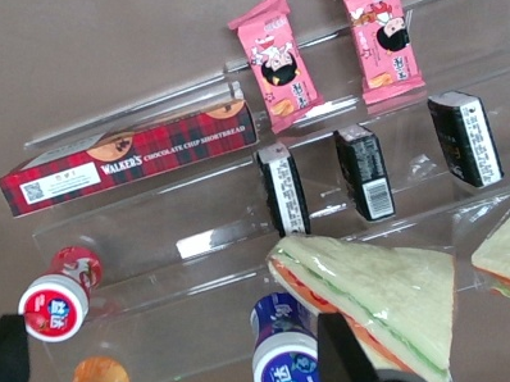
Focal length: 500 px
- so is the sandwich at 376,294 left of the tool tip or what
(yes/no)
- No
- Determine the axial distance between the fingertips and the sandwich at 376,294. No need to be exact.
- Estimated 19 centimeters.
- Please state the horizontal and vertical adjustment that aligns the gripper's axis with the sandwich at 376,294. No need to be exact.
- Shift 13 centimeters right and 8 centimeters down.
